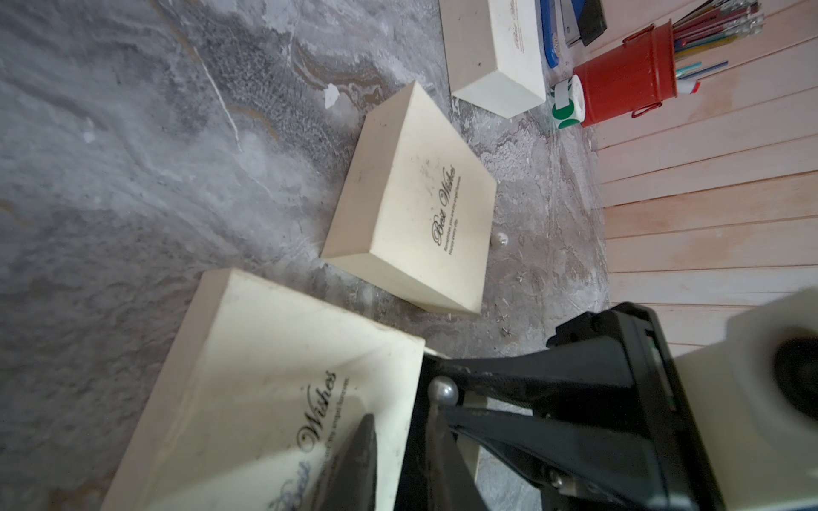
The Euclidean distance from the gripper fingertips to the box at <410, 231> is 6.5 centimeters.
